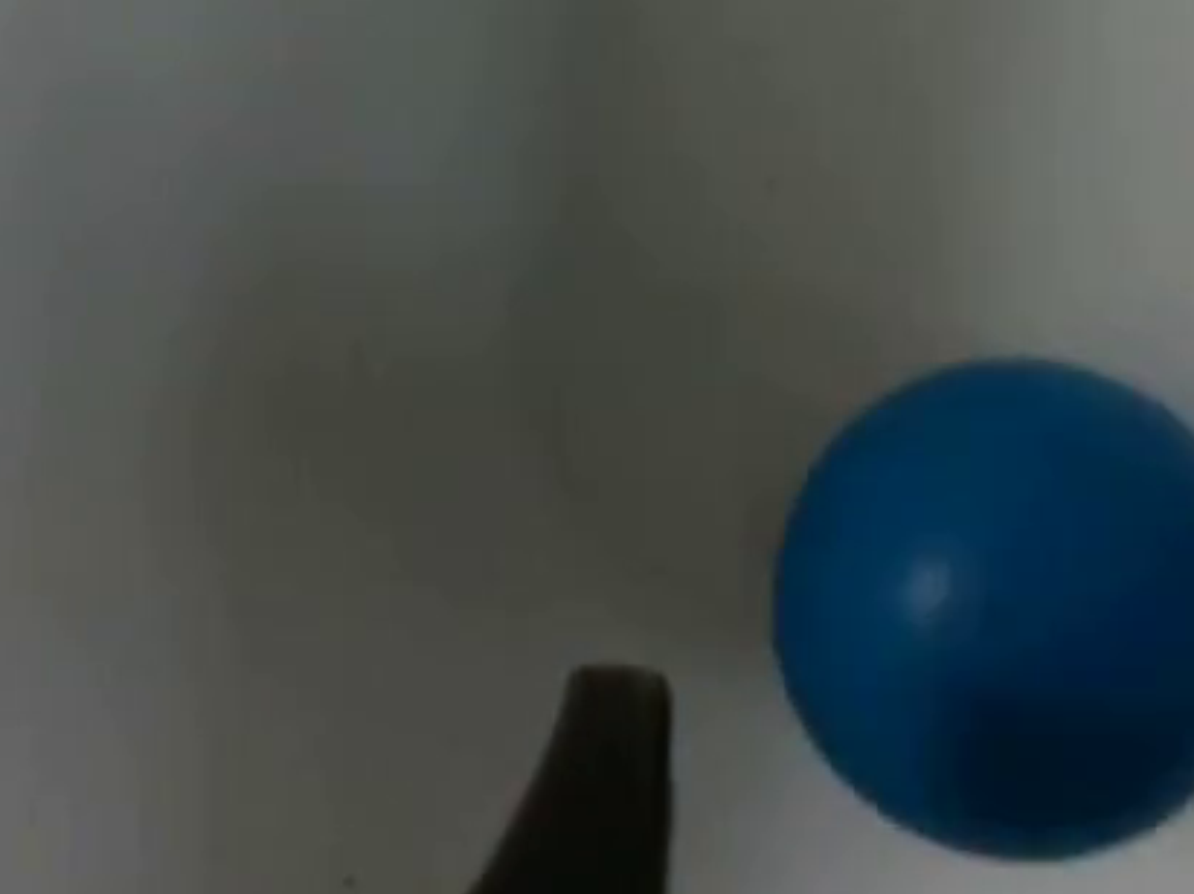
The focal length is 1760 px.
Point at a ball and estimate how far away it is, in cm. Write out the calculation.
Position in the image: (1026, 602)
Opposite edges: (967, 852), (1078, 371)
Apparent size = √((1078 - 967)² + (852 - 371)²) = 494 px
Physical size ≈ 4.4 cm
Distance = focal length × physical size / apparent size = 1760 × 4.4 / 494 = 15.7 cm
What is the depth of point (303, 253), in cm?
18.2
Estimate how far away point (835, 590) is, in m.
0.16
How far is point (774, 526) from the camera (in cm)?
18.5
